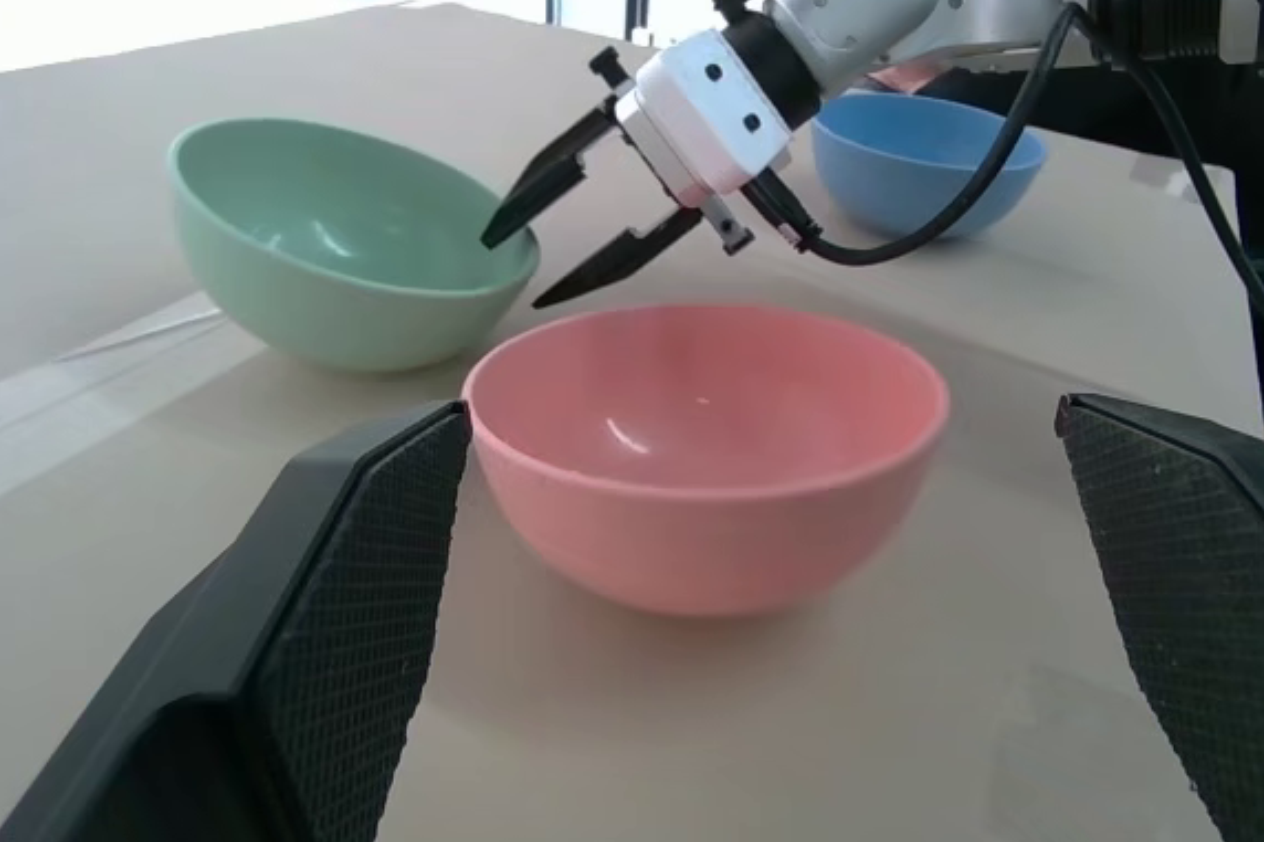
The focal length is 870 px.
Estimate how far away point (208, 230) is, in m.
0.286
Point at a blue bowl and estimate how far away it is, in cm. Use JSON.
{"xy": [896, 182], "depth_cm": 46.9}
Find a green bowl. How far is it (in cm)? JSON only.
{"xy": [330, 237], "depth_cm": 36.7}
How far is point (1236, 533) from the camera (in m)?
0.071
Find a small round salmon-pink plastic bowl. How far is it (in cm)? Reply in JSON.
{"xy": [694, 458], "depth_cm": 29.8}
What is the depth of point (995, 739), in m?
0.224
